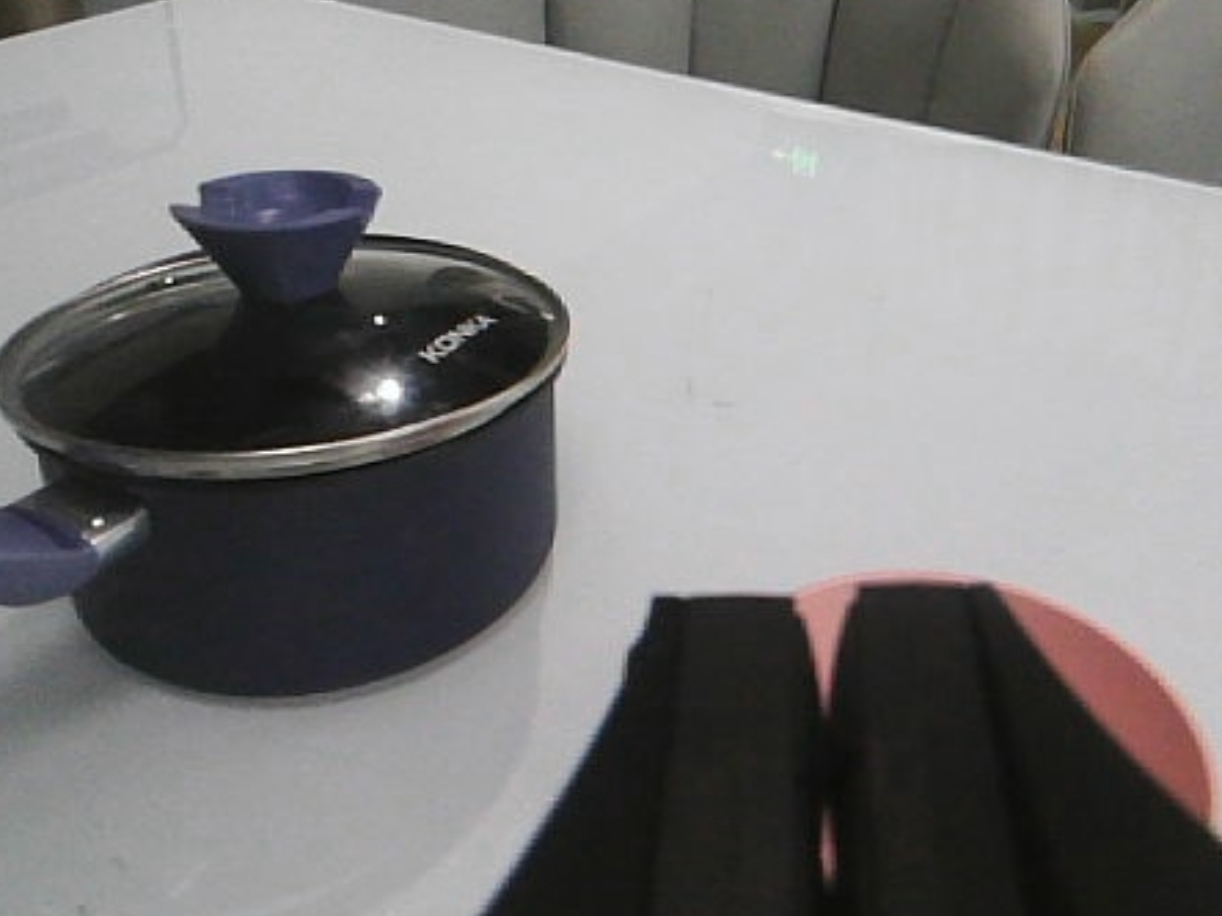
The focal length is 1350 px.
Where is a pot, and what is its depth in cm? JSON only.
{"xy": [290, 424], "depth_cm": 38.1}
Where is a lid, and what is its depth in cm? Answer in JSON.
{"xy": [290, 367], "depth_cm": 39.9}
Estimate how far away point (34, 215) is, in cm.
73.0
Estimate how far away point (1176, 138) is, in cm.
109.2
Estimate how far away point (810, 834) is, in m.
0.081
